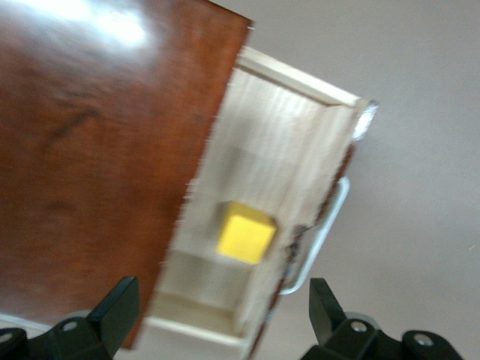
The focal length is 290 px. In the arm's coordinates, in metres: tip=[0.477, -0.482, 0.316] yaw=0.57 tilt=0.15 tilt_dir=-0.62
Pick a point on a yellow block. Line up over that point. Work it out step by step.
Yellow block: pixel (249, 229)
Where the gripper would land: (224, 198)
Gap right in the image ≈ 0.026 m
Gap up in the image ≈ -0.021 m
Image right, in the arm's axes = (cos(yaw), sin(yaw)) = (cos(0.57), sin(0.57)) = (0.842, 0.540)
Image up, in the arm's axes = (-sin(yaw), cos(yaw)) = (-0.540, 0.842)
Move = gap right × image right + gap up × image up = 0.026 × (0.842, 0.540) + (-0.021) × (-0.540, 0.842) = (0.033, -0.004) m
Target = tip + move = (0.477, -0.482) + (0.033, -0.004) = (0.510, -0.486) m
Length of the move = √(0.033² + (-0.004)²) = 0.033 m
Already lined up (within 0.02 m)? 0.033 ≥ 0.02, so no
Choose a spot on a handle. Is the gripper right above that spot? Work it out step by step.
Handle: pixel (322, 228)
Where the gripper would land: (224, 198)
Gap right in the image ≈ 0.104 m
Gap up in the image ≈ -0.021 m
Image right, in the arm's axes = (cos(yaw), sin(yaw)) = (cos(0.57), sin(0.57)) = (0.842, 0.540)
Image up, in the arm's axes = (-sin(yaw), cos(yaw)) = (-0.540, 0.842)
Move = gap right × image right + gap up × image up = 0.104 × (0.842, 0.540) + (-0.021) × (-0.540, 0.842) = (0.099, 0.038) m
Target = tip + move = (0.477, -0.482) + (0.099, 0.038) = (0.576, -0.444) m
Length of the move = √(0.099² + 0.038²) = 0.106 m
Lined up (within 0.02 m)? 0.106 ≥ 0.02, so no
